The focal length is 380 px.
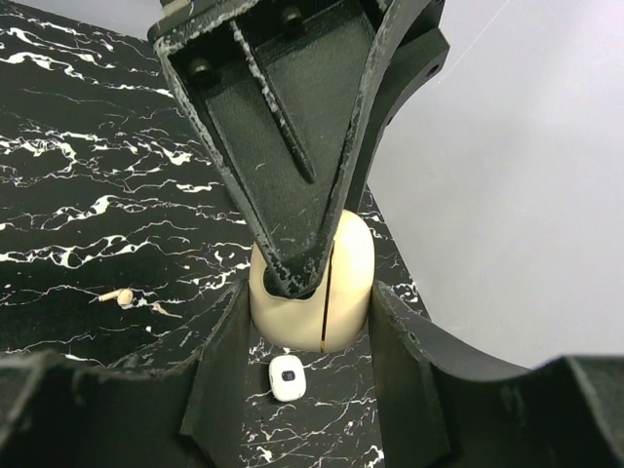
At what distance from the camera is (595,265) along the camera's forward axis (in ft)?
1.744

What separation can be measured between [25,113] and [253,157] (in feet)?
1.561

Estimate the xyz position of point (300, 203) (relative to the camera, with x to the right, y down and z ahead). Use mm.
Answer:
(-4, -10, 113)

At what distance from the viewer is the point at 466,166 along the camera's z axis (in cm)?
65.9

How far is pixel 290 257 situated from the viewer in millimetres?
113

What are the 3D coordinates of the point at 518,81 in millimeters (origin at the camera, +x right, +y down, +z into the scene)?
(315, -244, 588)

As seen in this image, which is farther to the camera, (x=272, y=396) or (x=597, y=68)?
(x=597, y=68)

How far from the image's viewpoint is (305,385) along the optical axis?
49.5 centimetres

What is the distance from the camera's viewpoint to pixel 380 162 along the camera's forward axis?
0.795 meters

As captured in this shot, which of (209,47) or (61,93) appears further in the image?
(61,93)

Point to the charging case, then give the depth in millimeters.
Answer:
(336,283), 130 millimeters

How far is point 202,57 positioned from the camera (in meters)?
0.109

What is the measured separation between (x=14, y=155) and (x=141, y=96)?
20.5cm

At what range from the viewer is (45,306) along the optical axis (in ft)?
1.194

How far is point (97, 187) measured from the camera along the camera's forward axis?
453mm

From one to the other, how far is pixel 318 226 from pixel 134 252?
39.3 centimetres

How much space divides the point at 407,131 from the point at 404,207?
0.485 ft

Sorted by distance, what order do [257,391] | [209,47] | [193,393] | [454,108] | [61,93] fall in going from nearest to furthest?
[193,393]
[209,47]
[257,391]
[61,93]
[454,108]
